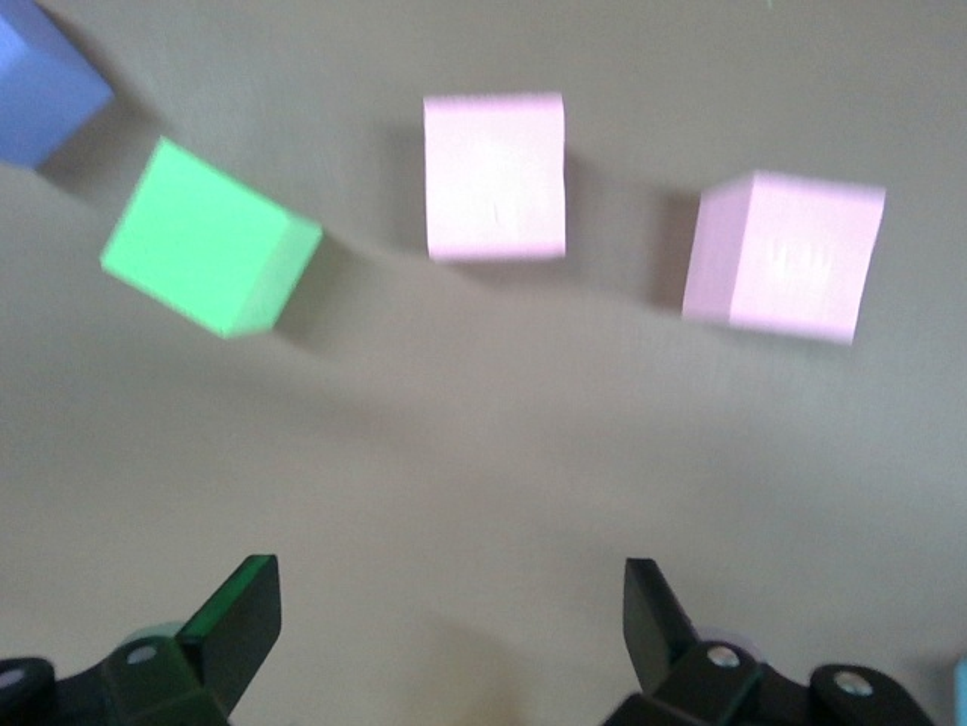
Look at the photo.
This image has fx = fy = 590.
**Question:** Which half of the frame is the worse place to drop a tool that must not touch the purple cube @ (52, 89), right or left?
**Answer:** left

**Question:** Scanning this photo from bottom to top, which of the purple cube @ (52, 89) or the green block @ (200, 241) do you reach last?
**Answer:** the purple cube

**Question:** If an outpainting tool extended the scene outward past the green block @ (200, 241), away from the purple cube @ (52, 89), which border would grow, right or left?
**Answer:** right

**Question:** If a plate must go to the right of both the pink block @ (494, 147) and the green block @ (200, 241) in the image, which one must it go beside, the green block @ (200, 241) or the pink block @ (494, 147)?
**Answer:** the pink block

